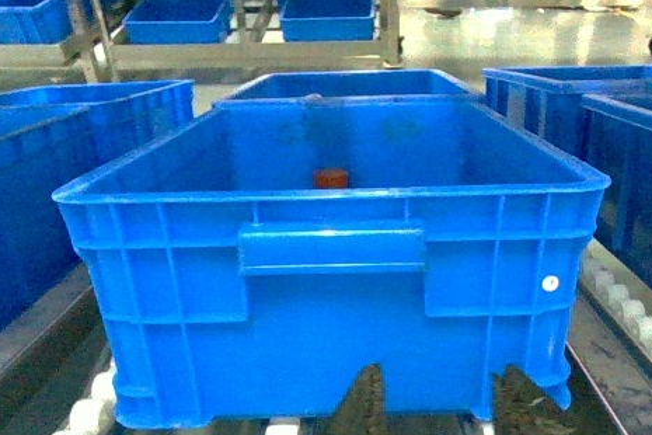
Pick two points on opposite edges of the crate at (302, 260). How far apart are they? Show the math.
Physical size ≈ 28.7 cm
Opposite edges: (89, 267), (580, 252)
Size in the image = √((580 - 89)² + (267 - 252)²) = 491 px
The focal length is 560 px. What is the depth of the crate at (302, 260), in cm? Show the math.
Depth = focal length × physical size / size in the image = 560 × 28.7 / 491 = 32.7 cm
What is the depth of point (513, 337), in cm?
34.4
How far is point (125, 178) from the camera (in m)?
0.39
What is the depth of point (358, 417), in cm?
8.3
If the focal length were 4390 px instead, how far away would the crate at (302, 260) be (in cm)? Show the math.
Depth = focal length × physical size / size in the image = 4390 × 28.7 / 491 = 256.6 cm
